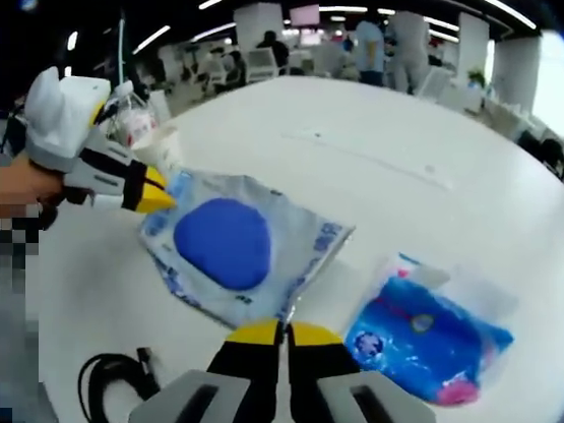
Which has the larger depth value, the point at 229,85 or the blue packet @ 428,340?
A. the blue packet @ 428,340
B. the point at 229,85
B. the point at 229,85
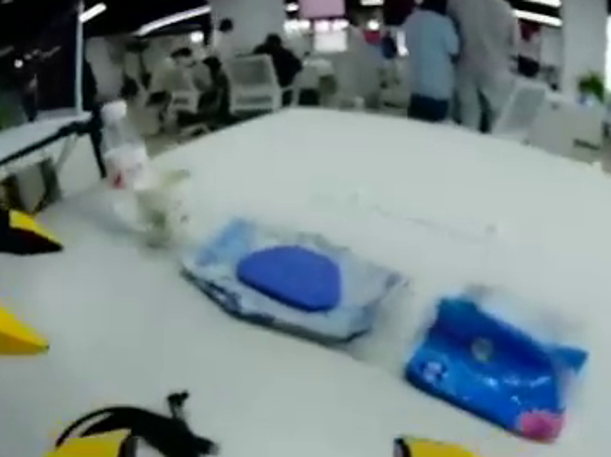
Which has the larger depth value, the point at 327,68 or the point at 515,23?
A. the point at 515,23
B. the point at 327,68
B. the point at 327,68
